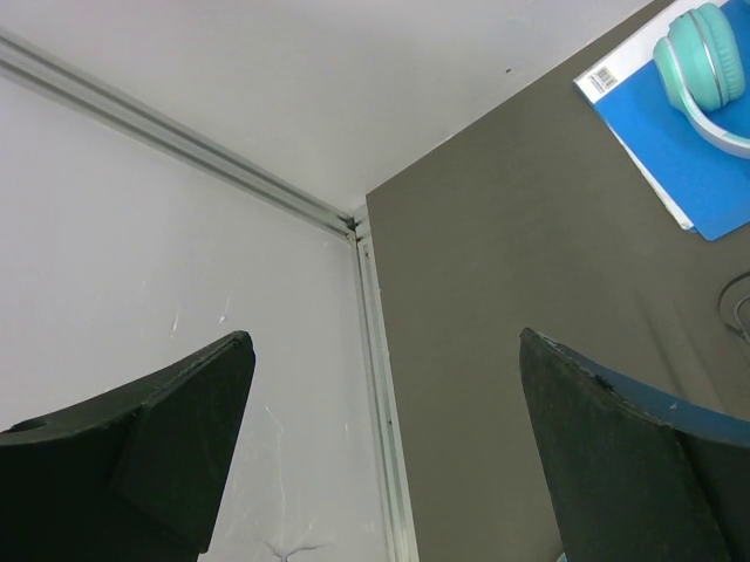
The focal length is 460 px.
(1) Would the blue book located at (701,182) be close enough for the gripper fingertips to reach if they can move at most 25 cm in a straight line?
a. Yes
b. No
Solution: b.
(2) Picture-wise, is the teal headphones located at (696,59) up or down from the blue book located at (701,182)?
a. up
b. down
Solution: a.
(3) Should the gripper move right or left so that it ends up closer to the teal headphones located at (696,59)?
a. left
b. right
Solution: b.
